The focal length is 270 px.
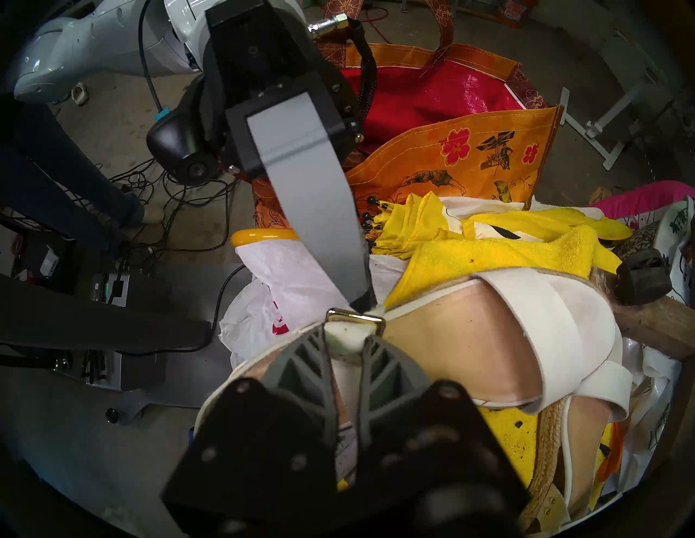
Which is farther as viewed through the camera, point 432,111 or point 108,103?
point 108,103

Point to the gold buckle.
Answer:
[355, 317]

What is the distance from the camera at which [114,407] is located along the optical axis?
33.00 inches

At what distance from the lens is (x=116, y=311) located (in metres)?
0.49

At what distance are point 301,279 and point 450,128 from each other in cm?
20.5

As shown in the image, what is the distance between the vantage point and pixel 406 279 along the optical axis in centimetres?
19.7

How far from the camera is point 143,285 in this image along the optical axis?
81.8 cm

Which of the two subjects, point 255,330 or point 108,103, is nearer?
point 255,330

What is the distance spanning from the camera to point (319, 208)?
0.10 meters

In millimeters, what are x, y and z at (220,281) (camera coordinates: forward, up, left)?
(1043, -81, 504)

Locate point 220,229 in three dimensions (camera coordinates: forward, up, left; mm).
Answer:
(1158, 144, 562)

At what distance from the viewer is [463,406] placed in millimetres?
67

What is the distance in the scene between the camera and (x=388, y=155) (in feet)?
0.78

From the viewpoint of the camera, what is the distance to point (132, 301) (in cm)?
74.9

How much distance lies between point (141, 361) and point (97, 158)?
4.317 feet

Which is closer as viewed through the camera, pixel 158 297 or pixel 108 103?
pixel 158 297

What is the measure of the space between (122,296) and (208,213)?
57.2 centimetres

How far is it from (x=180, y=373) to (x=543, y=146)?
118.4cm
